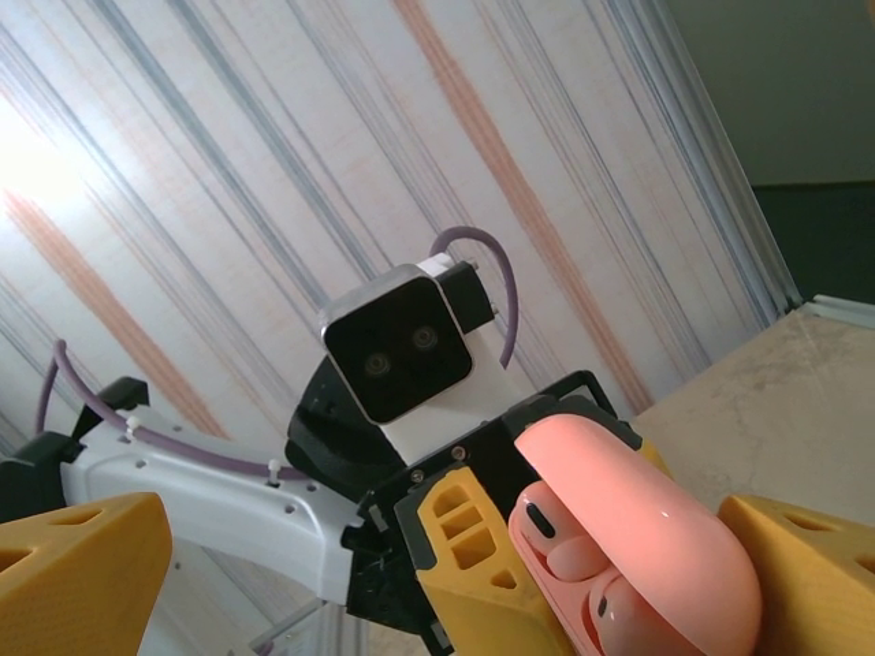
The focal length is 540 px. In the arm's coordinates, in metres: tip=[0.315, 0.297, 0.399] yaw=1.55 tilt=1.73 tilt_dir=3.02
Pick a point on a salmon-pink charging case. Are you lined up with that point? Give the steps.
Salmon-pink charging case: at (673, 550)
Spot straight below the gripper: (521, 632)
Error right in the image ≈ 0.031 m
Error up in the image ≈ -0.013 m (measured parallel to the ground, though from here the point appears above the landing spot)
Image right, in the arm's axes = (cos(yaw), sin(yaw)) = (cos(1.55), sin(1.55)) = (0.021, 1.000)
Image up, in the arm's axes = (-sin(yaw), cos(yaw)) = (-1.000, 0.021)
Move = error right × image right + error up × image up = 0.031 × (0.021, 1.000) + (-0.013) × (-1.000, 0.021) = (0.014, 0.031) m
Goal = tip + move = (0.315, 0.297) + (0.014, 0.031) = (0.329, 0.328) m
Distance to move = √(0.014² + 0.031²) = 0.034 m
Lined up (within 0.02 m)? 0.034 ≥ 0.02, so no
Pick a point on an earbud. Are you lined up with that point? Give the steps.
Earbud: at (551, 529)
Spot straight below the gripper: (521, 632)
Error right in the image ≈ 0.014 m
Error up in the image ≈ 0.008 m
Image right, in the arm's axes = (cos(yaw), sin(yaw)) = (cos(1.55), sin(1.55)) = (0.021, 1.000)
Image up, in the arm's axes = (-sin(yaw), cos(yaw)) = (-1.000, 0.021)
Move = error right × image right + error up × image up = 0.014 × (0.021, 1.000) + 0.008 × (-1.000, 0.021) = (-0.008, 0.014) m
Goal = tip + move = (0.315, 0.297) + (-0.008, 0.014) = (0.307, 0.311) m
Distance to move = √((-0.008)² + 0.014²) = 0.016 m
Lined up (within 0.02 m)? 0.016 < 0.02, so yes
